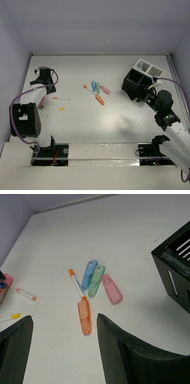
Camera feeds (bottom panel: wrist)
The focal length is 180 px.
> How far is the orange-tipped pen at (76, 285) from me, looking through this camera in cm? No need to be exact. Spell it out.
forty-seven centimetres
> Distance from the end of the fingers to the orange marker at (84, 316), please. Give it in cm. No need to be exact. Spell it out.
twenty-six centimetres
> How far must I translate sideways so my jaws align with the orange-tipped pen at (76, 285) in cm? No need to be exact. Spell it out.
two centimetres to the right
